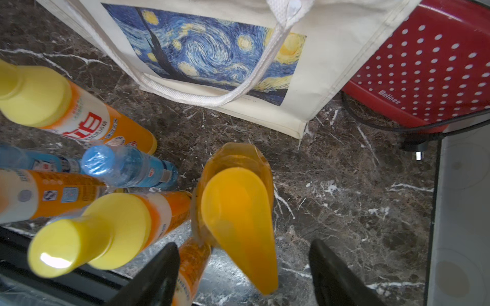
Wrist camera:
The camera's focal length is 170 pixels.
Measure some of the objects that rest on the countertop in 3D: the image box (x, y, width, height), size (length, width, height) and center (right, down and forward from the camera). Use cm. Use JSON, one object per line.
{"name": "small blue bottle", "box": [81, 145, 97, 45], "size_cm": [4.4, 4.2, 17.0], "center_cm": [-14.2, 2.5, 25.5]}

